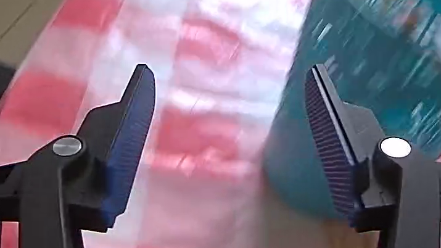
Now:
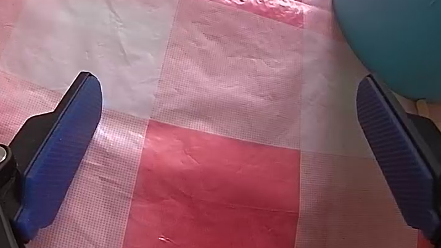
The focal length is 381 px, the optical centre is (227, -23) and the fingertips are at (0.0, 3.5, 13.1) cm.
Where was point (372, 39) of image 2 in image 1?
[289, 179]
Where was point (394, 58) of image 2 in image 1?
[308, 190]
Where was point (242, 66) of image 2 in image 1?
[195, 210]
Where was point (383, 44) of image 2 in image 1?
[298, 181]
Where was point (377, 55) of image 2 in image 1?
[295, 189]
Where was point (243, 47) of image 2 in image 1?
[197, 197]
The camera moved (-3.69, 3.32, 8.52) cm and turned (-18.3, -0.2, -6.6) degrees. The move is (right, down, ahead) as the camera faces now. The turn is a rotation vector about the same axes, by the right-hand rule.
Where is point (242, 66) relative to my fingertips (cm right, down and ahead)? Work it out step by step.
Match in image 1: (195, 210)
Lens distortion: too large to triangulate
Depth by eye ~ 14.6 cm
Right of the camera = (x - centre x) * depth / focal length = (242 - 227) * 14.6 / 381 = 0.6 cm
Down from the camera = (y - centre y) * depth / focal length = (66 - (-23)) * 14.6 / 381 = 3.4 cm
From the fingertips = (right, down, depth) - fingertips = (0.6, 3.4, 14.6) - (0.0, 3.5, 13.1) = (0.6, -0.1, 1.5) cm
Would closing now pinch that exact spot? maybe
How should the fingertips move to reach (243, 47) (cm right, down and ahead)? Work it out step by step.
Match in image 1: (197, 197)
Lens distortion: too large to triangulate
Depth by eye ~ 15.2 cm
Right of the camera = (x - centre x) * depth / focal length = (243 - 227) * 15.2 / 381 = 0.6 cm
Down from the camera = (y - centre y) * depth / focal length = (47 - (-23)) * 15.2 / 381 = 2.8 cm
From the fingertips = (right, down, depth) - fingertips = (0.6, 2.8, 15.2) - (0.0, 3.5, 13.1) = (0.6, -0.7, 2.1) cm
Would closing now pinch that exact spot? no
